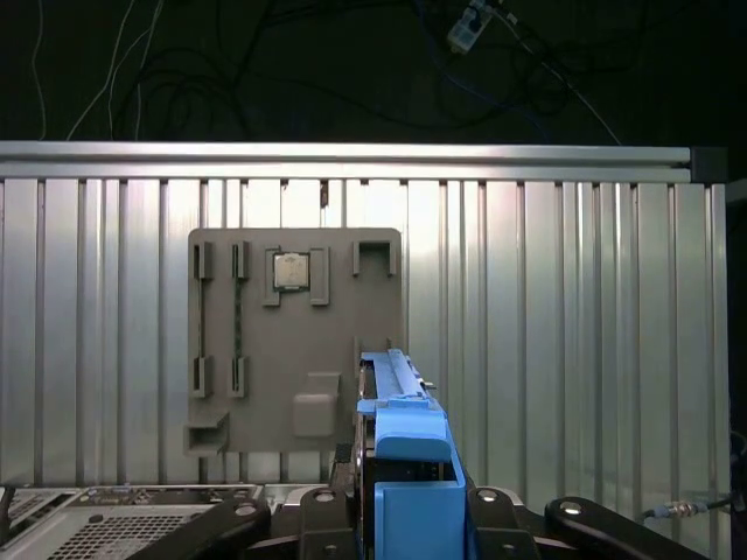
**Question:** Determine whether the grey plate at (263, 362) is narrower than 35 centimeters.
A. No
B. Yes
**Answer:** B

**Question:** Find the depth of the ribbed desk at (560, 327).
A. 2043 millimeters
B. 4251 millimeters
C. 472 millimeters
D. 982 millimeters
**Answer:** C

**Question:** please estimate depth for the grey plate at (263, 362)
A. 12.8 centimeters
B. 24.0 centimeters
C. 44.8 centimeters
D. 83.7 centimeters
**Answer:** C

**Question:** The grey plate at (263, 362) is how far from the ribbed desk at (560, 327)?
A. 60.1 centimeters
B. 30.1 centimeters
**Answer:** B

